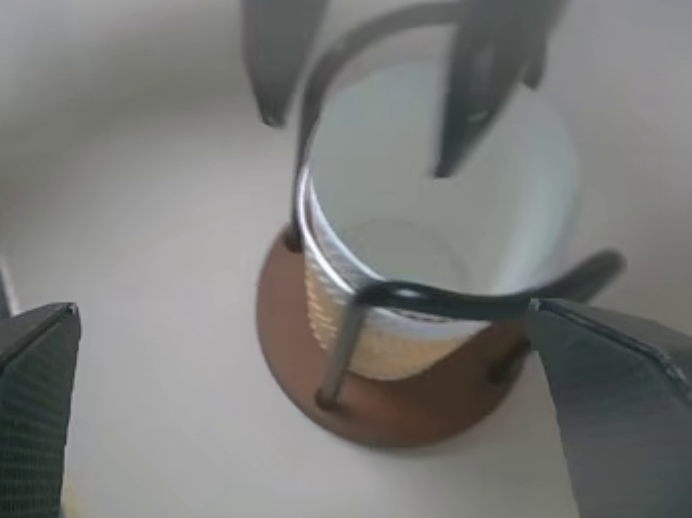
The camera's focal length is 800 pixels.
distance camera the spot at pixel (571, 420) approx. 10 cm
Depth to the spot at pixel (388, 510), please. approx. 28 cm
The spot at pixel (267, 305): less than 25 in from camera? yep
